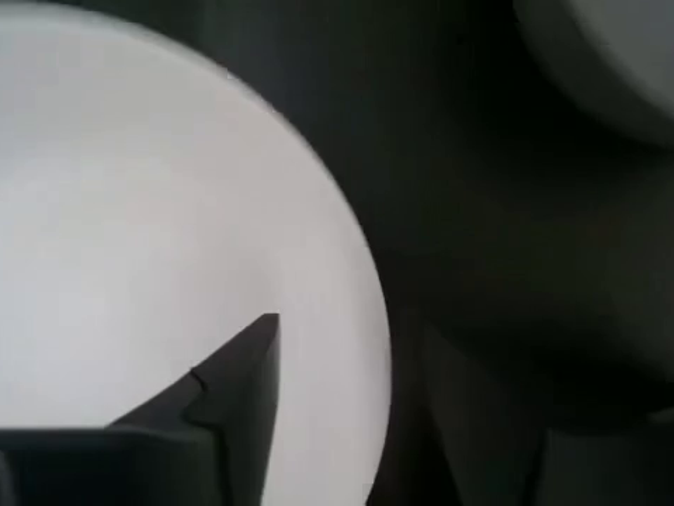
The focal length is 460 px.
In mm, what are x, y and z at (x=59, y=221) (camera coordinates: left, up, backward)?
(73, 8, -115)

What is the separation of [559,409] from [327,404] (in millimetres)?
62

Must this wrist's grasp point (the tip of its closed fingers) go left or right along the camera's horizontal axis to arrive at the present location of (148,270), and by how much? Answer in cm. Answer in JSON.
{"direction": "left", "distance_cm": 5.4}

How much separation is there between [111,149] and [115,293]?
3.7 cm

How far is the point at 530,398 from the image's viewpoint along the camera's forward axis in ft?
0.217

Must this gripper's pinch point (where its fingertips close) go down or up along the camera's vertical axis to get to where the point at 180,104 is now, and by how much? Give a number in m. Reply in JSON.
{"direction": "up", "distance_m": 0.056}

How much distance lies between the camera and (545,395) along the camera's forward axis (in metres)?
0.067

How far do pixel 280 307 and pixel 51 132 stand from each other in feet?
0.238

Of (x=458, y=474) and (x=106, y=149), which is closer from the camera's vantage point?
(x=458, y=474)

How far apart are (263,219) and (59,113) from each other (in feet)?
0.187

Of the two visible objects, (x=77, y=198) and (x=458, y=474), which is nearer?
(x=458, y=474)

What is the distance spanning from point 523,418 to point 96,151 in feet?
0.364

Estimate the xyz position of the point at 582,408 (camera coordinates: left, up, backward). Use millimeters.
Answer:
(-33, -21, -64)

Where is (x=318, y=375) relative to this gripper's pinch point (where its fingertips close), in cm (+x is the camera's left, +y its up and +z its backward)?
(0.8, -1.1, -0.4)

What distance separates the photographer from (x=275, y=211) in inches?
4.47

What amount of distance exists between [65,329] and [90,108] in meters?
0.059

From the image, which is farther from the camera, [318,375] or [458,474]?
[318,375]

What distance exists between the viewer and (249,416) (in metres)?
0.072

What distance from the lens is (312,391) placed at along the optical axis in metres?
0.114

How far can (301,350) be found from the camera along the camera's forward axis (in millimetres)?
115

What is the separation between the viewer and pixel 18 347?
11.7 centimetres

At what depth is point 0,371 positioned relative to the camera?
11.6cm

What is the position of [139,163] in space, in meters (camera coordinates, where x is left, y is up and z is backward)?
(0.051, 0.023, -0.113)

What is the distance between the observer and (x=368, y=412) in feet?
0.361

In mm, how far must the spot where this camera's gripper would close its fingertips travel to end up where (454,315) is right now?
48
